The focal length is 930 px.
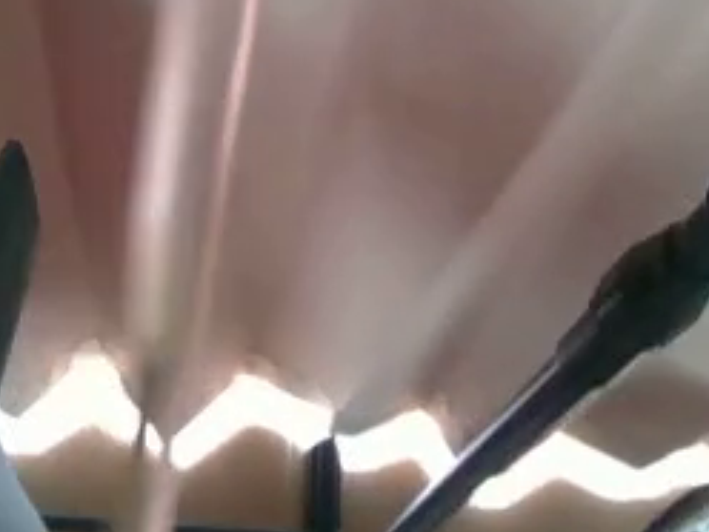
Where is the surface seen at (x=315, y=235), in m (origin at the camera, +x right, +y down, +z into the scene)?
(-0.033, -0.026, 0.805)

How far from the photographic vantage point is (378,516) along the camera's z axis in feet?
3.50

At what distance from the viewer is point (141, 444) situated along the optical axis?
1.03 metres

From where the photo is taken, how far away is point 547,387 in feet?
1.35

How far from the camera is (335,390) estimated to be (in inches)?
42.70

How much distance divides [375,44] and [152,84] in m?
0.15

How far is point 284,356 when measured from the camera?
1014mm

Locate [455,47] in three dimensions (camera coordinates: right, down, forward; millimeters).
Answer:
(65, -140, 592)

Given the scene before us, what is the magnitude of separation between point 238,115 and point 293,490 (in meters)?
0.54

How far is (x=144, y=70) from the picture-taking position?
60.7 centimetres

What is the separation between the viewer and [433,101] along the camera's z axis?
0.64 metres

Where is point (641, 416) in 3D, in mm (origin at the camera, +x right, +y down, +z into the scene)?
(271, 141, 893)

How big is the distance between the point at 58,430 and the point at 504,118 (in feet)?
2.05

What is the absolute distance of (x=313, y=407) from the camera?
1.10 meters

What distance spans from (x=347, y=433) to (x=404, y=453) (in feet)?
0.24

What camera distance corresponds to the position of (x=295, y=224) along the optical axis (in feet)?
2.59
